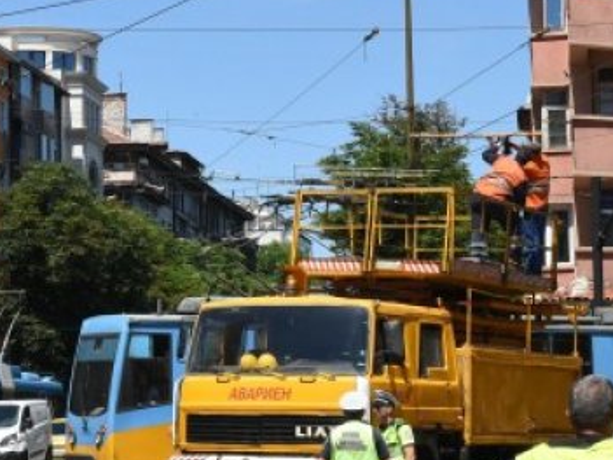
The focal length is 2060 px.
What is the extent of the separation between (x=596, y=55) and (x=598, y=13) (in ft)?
3.54

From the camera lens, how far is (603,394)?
735 cm

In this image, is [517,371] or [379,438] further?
[517,371]

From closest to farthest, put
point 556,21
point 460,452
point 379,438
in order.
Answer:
point 379,438 → point 460,452 → point 556,21

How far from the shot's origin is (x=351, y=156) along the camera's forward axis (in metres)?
48.9

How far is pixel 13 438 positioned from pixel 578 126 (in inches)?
673

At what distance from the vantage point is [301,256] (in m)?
22.1

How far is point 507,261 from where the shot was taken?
2260 cm

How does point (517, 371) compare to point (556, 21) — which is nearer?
point (517, 371)

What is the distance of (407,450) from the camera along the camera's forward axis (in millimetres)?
18837

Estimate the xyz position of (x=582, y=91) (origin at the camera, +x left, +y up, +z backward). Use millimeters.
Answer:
(-6291, 3144, -47134)

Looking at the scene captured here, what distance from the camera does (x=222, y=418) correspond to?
64.7 ft

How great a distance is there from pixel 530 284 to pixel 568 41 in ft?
78.4

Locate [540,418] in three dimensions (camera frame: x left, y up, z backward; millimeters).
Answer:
(-2588, -2086, -22791)

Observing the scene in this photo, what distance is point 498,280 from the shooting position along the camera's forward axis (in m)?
22.4

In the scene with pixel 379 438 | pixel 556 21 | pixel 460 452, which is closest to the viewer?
pixel 379 438

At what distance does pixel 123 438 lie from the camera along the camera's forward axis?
32.4 metres

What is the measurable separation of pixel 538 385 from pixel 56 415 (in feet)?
160

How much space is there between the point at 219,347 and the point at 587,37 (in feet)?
90.0

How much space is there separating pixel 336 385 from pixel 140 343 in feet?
45.7

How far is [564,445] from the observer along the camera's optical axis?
24.4 feet

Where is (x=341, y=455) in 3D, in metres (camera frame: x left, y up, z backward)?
(-0.30, -1.94, -17.69)

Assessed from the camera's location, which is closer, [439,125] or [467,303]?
[467,303]
